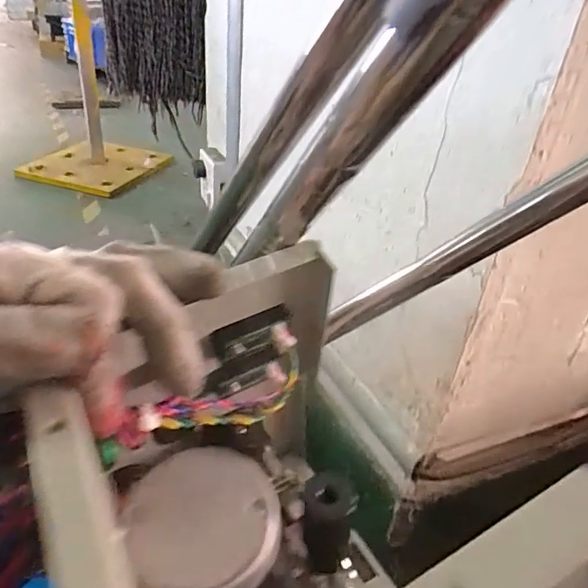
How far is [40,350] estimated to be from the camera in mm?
149

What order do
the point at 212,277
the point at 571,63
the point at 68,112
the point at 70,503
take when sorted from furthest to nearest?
1. the point at 68,112
2. the point at 571,63
3. the point at 212,277
4. the point at 70,503

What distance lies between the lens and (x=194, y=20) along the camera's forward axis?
2.632ft

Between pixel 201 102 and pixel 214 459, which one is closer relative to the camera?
pixel 214 459

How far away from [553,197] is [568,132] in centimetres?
7.9

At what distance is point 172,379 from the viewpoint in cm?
17.7

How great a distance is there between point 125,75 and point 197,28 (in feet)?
0.51

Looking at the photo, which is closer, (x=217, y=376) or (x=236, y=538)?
(x=236, y=538)

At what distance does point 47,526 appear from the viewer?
5.16 inches

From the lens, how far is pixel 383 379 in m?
0.47

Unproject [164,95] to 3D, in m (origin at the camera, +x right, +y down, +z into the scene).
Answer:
(-0.247, -0.378, 0.877)

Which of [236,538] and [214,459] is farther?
[214,459]

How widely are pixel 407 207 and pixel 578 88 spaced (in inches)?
5.43

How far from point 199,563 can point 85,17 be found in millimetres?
1417

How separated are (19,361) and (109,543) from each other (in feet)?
0.20

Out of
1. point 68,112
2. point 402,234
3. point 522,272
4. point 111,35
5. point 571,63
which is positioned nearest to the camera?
point 571,63

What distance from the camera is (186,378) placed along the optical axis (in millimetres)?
177

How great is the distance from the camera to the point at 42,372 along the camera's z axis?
0.15m

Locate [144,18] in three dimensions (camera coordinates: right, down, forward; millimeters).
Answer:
(-263, -485, 796)

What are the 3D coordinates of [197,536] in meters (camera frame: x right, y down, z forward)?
(-0.036, 0.087, 0.181)

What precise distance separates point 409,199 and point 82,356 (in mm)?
302

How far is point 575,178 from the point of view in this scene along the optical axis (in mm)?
238

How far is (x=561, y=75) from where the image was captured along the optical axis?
27.6 centimetres
